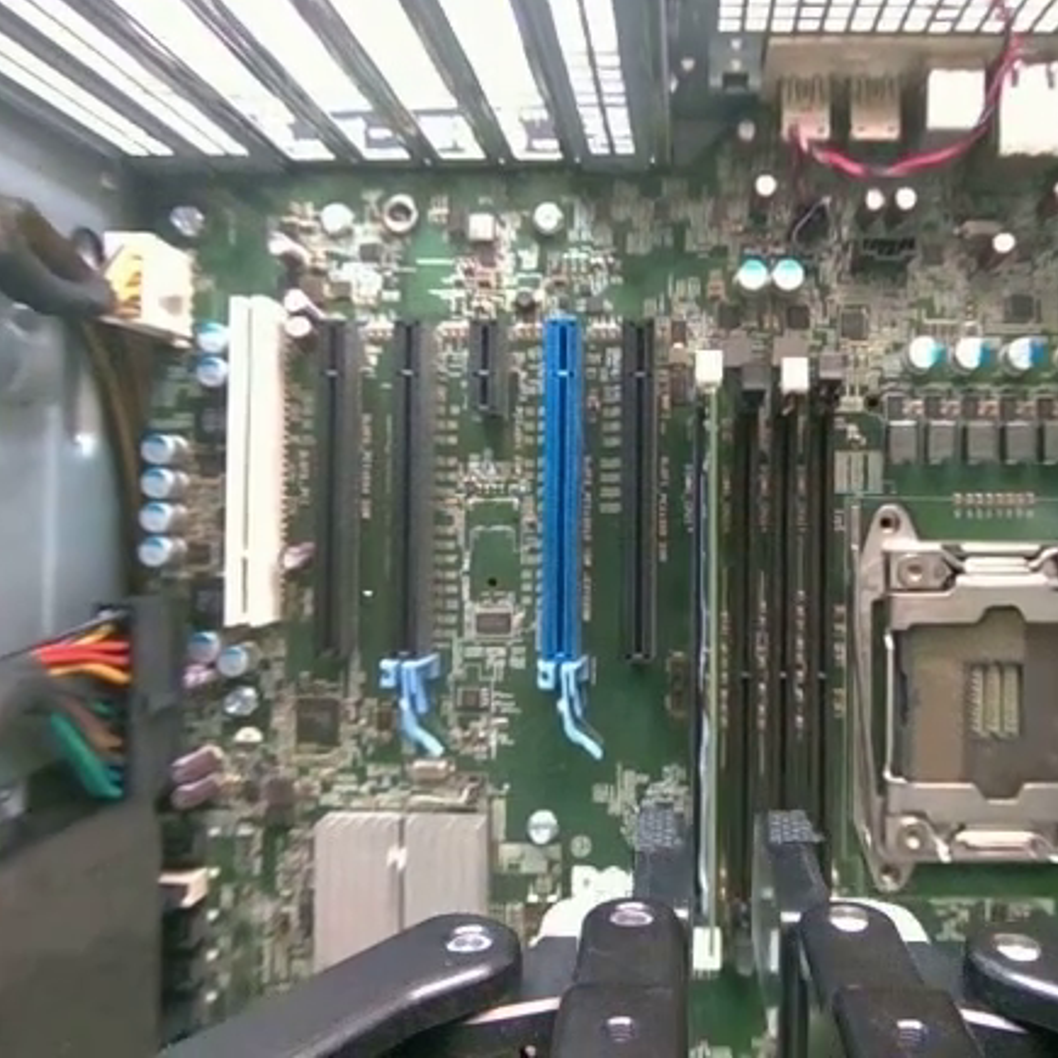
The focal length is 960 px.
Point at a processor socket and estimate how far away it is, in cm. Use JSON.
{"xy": [1000, 718], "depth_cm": 25.8}
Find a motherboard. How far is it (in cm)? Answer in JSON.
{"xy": [735, 487], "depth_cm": 26.1}
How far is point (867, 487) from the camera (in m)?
0.26
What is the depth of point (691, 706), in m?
0.26
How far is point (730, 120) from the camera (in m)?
0.26
